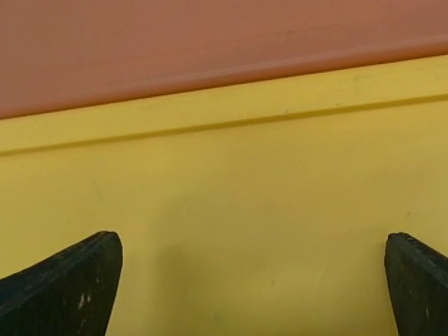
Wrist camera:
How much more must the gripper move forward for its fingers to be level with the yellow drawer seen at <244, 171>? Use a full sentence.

Ignoring sideways offset, the yellow drawer seen at <244, 171> is ahead of the fingertips along the tool axis by 3.2 cm.

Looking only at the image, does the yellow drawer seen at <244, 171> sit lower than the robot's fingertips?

No.

